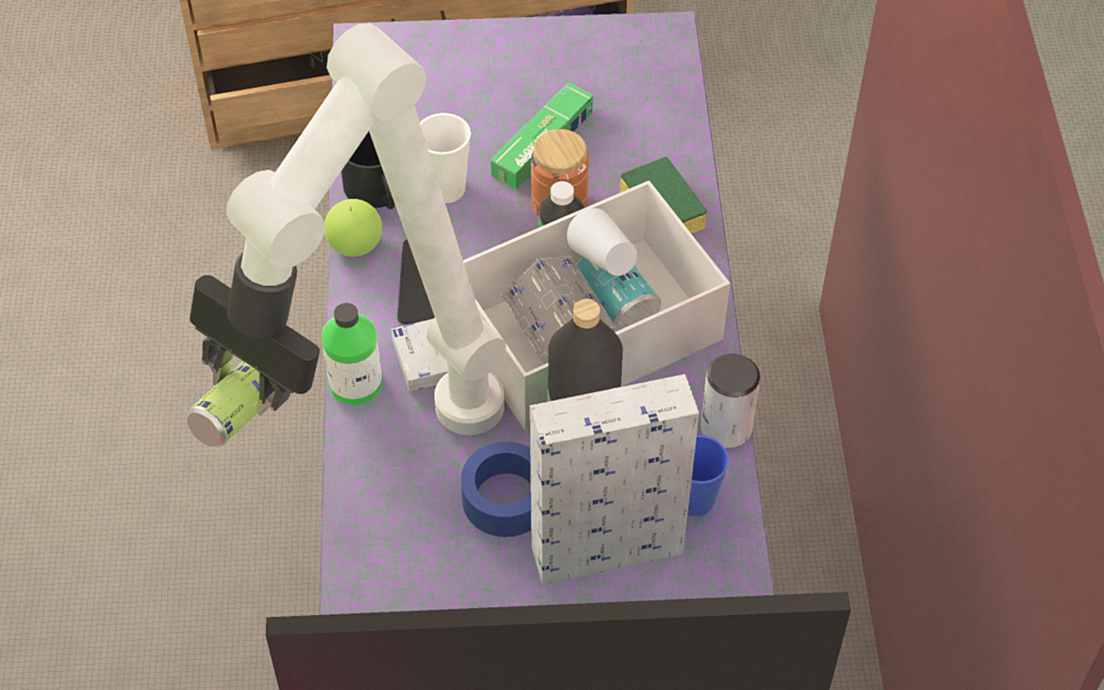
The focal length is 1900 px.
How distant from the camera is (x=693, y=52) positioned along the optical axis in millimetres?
2842

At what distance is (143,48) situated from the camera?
393.0cm

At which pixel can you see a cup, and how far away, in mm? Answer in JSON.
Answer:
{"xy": [448, 152], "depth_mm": 2567}

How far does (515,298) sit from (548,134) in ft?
0.845

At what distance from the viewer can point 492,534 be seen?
234.0cm

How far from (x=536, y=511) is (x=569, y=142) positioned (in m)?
0.588

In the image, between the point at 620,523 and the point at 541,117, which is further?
the point at 541,117

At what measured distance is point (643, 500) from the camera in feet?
7.223

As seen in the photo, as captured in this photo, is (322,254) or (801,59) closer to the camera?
(322,254)

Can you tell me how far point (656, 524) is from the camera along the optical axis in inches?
88.71

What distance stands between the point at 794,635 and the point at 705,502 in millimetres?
452

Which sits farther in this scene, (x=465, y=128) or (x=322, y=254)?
(x=322, y=254)

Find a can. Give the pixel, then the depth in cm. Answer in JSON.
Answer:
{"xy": [226, 407], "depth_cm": 203.5}

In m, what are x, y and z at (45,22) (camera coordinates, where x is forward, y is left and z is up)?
(3.974, 1.061, 0.674)

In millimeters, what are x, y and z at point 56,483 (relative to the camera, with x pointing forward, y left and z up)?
(3297, 860, -240)

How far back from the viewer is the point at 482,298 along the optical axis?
99.40 inches

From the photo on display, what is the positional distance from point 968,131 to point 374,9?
1487 mm

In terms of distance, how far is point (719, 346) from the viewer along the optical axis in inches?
99.06

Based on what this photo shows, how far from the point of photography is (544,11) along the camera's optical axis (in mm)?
3667
